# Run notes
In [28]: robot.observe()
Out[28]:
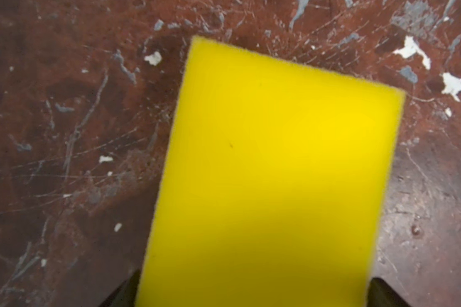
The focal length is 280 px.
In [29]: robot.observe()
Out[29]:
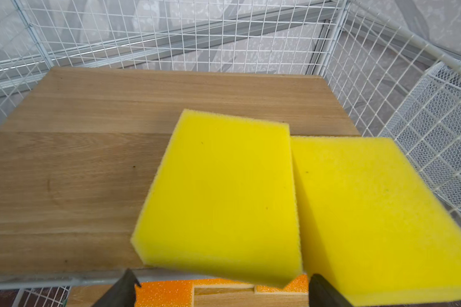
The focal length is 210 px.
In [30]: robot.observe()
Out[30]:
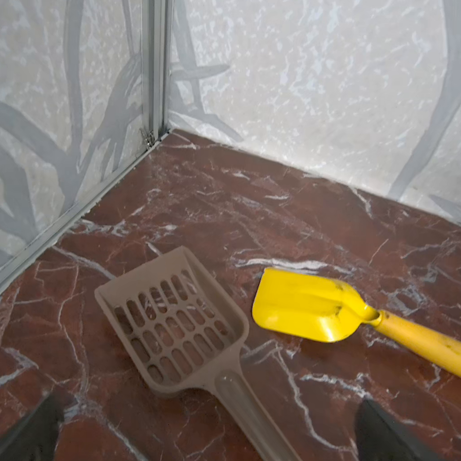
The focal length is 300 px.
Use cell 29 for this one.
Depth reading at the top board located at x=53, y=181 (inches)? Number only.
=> 5.2
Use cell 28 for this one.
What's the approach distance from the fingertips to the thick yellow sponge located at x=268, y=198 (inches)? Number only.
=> 0.3
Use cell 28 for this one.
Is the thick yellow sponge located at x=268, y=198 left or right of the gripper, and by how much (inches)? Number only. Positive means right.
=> 0.2
